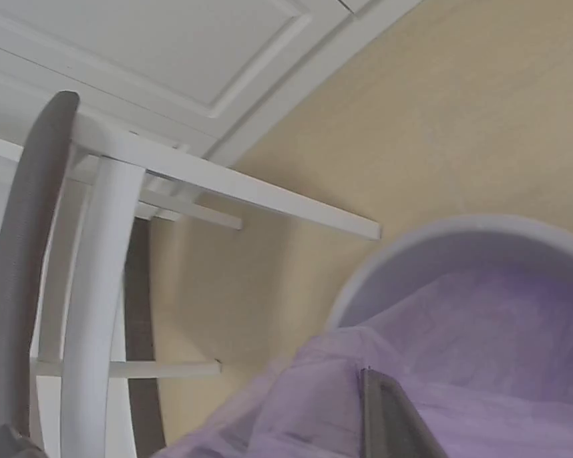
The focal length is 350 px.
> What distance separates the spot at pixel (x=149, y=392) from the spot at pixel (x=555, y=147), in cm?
115.0 centimeters.
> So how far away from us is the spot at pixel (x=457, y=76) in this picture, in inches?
17.7 inches.
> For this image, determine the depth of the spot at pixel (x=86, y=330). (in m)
0.265 meters.
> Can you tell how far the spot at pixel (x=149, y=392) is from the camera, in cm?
98.6 centimeters.
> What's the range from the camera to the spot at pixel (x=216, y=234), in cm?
87.5 centimeters.
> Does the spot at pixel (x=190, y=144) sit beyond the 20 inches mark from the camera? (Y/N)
Y.
